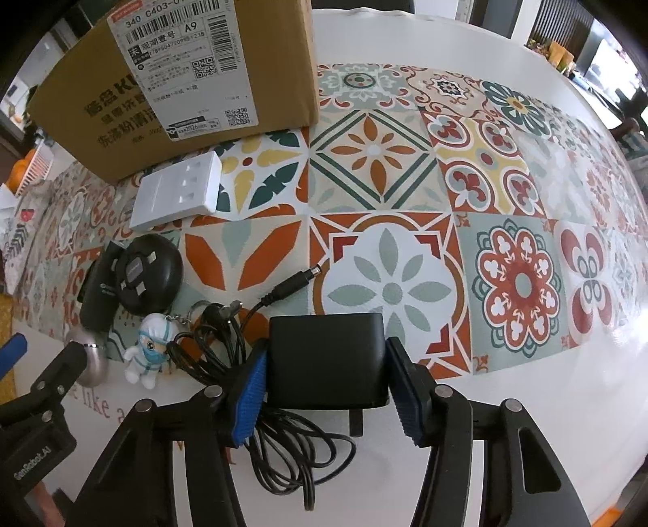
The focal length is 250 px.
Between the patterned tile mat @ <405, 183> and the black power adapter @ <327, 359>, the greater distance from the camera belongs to the patterned tile mat.
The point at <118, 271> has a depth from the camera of 12.5 cm.
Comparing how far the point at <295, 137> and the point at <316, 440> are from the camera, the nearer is the point at <316, 440>.
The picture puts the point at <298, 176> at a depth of 15.5 cm.
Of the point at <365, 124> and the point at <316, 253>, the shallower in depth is the point at <316, 253>.
